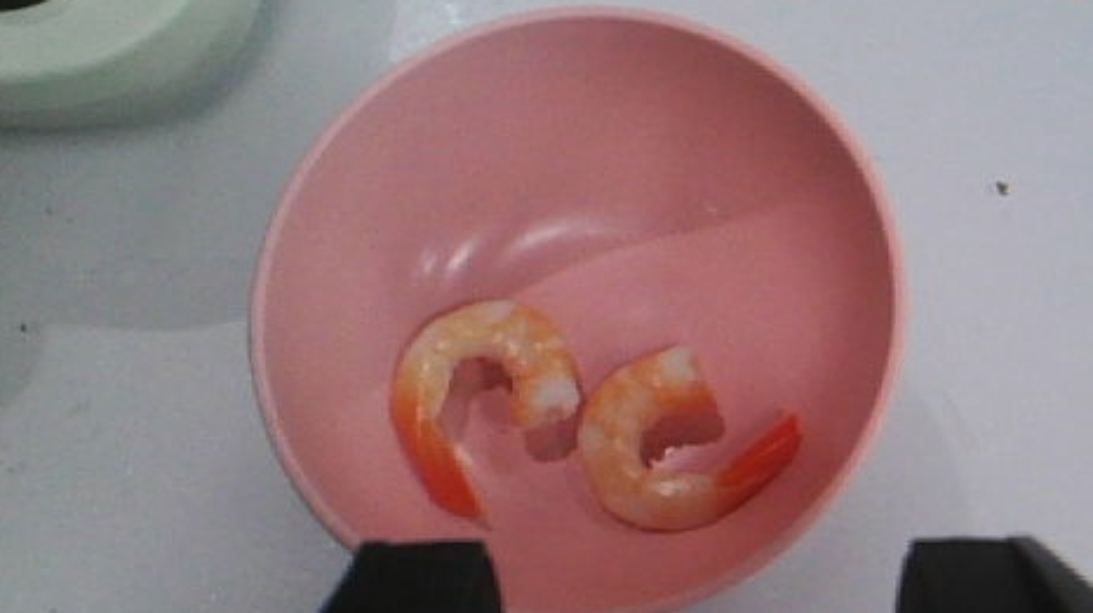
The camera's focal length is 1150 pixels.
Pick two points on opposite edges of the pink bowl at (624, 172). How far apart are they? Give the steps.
Physical size ≈ 13.1 cm
Edges: (293, 179), (865, 441)
Size in the image = √((865 − 293)² + (441 − 179)²) = 629 px
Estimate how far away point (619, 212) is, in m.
0.29
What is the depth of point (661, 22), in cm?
24.9
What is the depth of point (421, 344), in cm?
27.4
